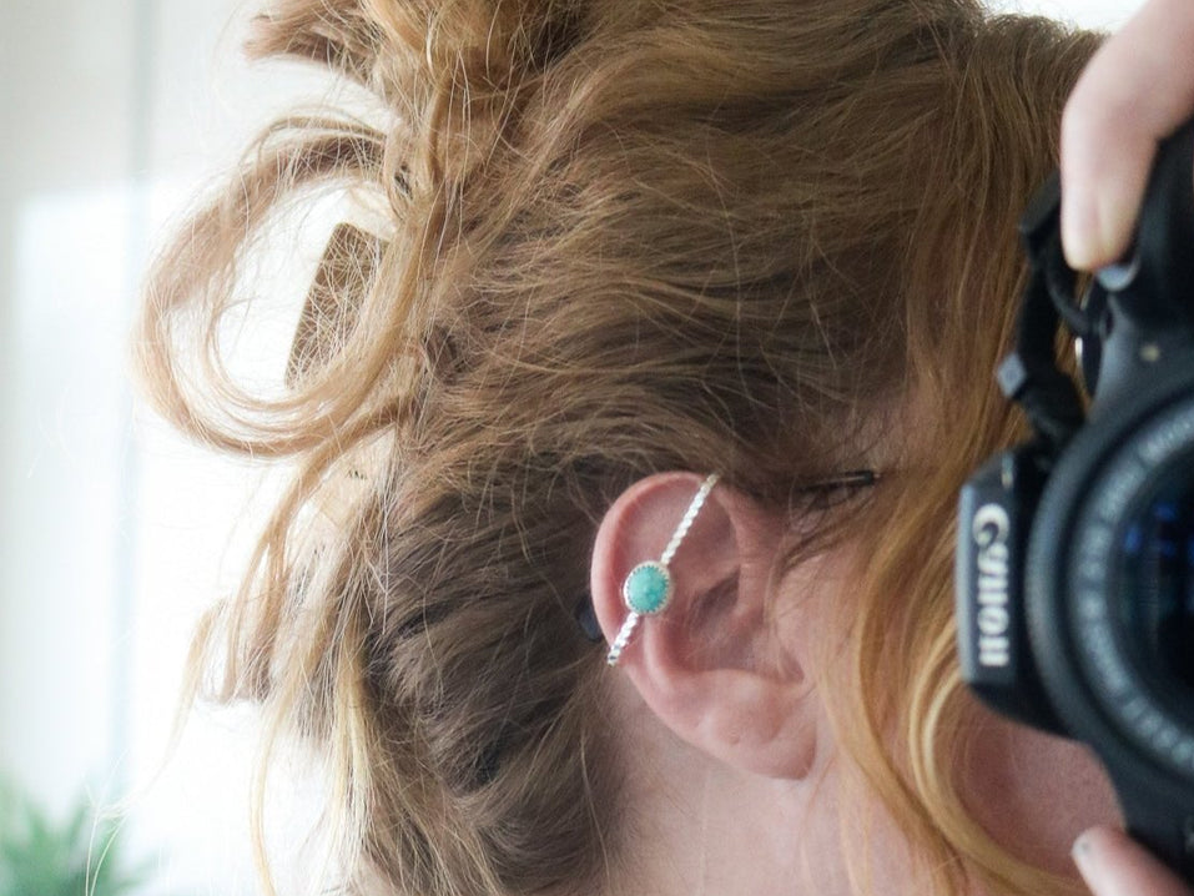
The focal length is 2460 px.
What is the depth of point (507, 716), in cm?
49.8
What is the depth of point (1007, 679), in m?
0.367
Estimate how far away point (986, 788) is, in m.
0.459
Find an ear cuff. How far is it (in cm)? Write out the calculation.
Position in the image: (655, 575)
Endpoints: (608, 663), (713, 473)
Size in the image = √((713 − 608)² + (663 − 473)²) = 217 px
True size ≈ 4.1 cm
Depth = focal length × true size / size in the image = 2460 × 4.1 / 217 = 46.5 cm
